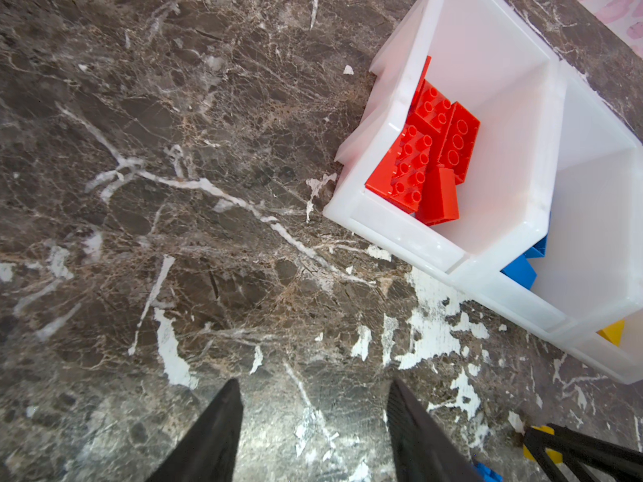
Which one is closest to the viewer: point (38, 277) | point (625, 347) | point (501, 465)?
point (38, 277)

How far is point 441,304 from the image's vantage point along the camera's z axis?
24.4cm

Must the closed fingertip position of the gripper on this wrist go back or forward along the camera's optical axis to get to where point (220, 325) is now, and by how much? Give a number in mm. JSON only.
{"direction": "forward", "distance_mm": 78}

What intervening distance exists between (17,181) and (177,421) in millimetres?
153

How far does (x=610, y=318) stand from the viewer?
226 mm

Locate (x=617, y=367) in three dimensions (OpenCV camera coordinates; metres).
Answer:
(0.284, 0.114, 0.270)

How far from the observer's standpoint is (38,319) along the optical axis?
138 millimetres

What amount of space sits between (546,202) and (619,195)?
0.123m

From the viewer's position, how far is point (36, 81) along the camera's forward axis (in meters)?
0.150

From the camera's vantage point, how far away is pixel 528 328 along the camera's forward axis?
23.9 cm

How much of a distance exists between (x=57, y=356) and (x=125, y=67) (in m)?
0.164

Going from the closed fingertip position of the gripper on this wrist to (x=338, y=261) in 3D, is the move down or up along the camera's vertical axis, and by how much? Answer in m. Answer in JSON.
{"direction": "up", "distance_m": 0.036}

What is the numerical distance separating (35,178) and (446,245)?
25.3cm

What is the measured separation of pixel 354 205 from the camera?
0.568ft

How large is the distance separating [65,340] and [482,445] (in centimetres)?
31.9

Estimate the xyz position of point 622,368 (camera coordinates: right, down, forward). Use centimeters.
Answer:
(28.9, 11.5, 27.0)

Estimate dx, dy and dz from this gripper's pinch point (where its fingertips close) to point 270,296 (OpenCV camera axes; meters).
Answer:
(-0.032, -0.015, 0.092)

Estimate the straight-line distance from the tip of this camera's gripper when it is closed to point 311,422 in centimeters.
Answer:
11.4

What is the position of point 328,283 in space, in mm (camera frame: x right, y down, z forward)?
(5, 30, 204)

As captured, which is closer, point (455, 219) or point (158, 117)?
point (158, 117)

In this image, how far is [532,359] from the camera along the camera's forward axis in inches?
11.07

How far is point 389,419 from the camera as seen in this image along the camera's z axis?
0.094 meters

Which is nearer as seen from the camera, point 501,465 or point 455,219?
point 455,219

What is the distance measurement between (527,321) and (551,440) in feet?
0.308

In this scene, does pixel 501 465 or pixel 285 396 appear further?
pixel 501 465

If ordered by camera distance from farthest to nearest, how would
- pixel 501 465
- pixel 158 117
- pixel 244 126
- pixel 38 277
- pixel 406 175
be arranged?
1. pixel 501 465
2. pixel 406 175
3. pixel 244 126
4. pixel 158 117
5. pixel 38 277

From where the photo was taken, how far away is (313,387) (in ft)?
0.625
